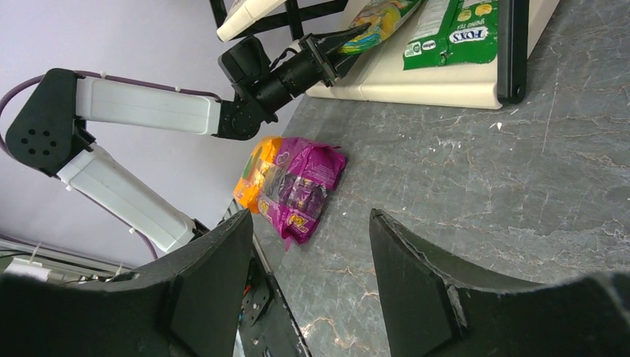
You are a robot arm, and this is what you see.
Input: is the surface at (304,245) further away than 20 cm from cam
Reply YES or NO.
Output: YES.
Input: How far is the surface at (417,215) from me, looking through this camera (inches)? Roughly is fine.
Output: 14
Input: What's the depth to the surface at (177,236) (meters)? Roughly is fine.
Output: 0.50
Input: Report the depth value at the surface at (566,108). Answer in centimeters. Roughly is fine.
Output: 27
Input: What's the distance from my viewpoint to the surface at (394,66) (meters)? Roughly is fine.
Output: 0.45
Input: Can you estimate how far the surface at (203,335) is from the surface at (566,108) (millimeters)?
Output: 318
